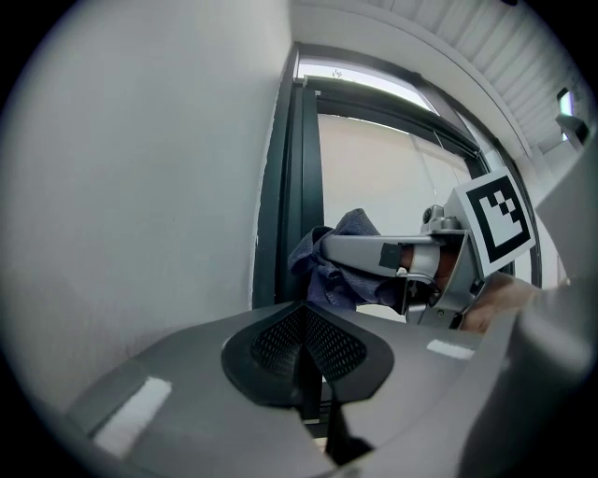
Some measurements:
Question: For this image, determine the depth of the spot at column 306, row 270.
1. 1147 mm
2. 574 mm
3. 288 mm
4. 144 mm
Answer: 4. 144 mm

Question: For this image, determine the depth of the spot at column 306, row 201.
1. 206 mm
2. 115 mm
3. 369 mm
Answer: 1. 206 mm

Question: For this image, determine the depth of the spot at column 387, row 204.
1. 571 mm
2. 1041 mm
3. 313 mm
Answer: 3. 313 mm

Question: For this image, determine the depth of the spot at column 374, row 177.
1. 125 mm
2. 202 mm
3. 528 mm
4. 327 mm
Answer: 4. 327 mm

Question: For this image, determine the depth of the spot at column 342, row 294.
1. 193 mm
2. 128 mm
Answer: 2. 128 mm

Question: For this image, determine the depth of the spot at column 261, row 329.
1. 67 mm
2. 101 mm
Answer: 1. 67 mm

